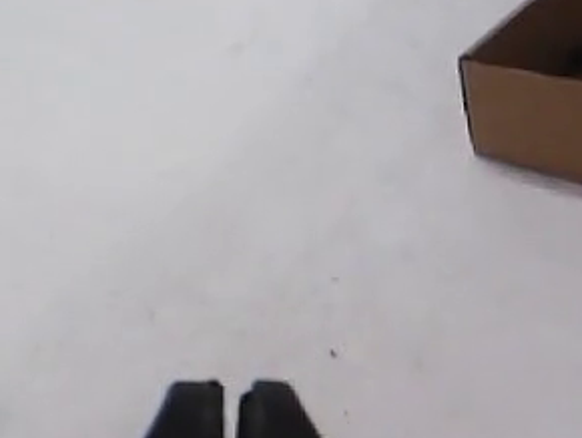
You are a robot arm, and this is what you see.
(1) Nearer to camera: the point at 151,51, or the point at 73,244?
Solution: The point at 73,244.
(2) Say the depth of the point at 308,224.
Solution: About 40.3 centimeters.
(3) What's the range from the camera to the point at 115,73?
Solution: About 54.4 centimeters.
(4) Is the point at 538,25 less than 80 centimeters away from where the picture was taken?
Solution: Yes.
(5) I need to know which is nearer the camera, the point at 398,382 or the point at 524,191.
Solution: The point at 398,382.
